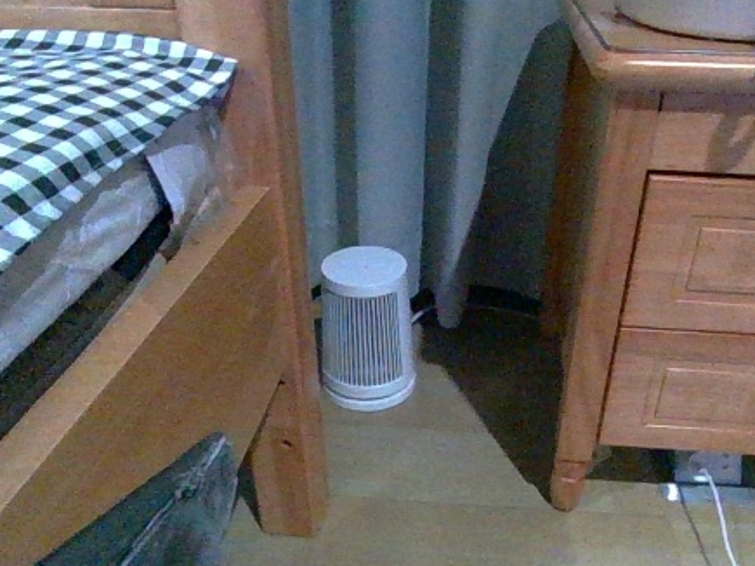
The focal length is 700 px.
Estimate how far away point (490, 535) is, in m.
0.760
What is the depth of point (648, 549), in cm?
74.3
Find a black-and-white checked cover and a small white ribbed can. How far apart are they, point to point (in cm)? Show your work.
Black-and-white checked cover: pixel (14, 120), depth ≈ 32.2 cm
Small white ribbed can: pixel (365, 329), depth ≈ 87.5 cm
Difference in the image plane ≈ 14.6 cm
Depth difference = 87.5 - 32.2 = 55.3 cm
Distance = √(difference in the image plane² + depth difference²) = √(14.6² + 55.3²) = 57.2 cm
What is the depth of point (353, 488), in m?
0.818
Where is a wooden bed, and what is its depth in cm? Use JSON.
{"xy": [224, 363], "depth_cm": 43.7}
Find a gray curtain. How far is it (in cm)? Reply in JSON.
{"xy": [398, 66], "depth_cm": 84.7}
